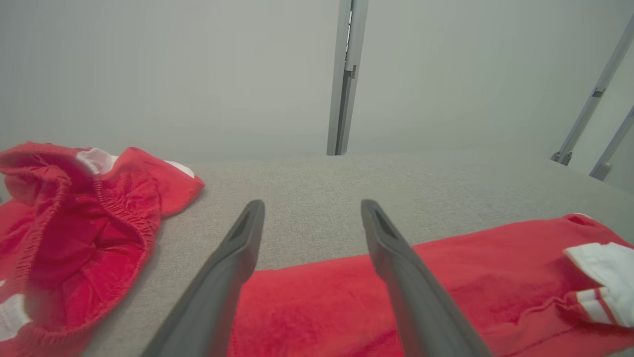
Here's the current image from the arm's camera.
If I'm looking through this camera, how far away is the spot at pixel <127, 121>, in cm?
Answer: 61.4
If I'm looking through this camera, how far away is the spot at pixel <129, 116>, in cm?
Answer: 60.9
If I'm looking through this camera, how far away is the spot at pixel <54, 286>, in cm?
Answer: 16.4
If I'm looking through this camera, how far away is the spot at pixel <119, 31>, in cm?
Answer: 52.1
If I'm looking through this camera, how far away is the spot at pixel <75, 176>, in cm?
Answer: 19.7
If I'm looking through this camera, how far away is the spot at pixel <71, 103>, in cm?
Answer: 56.5
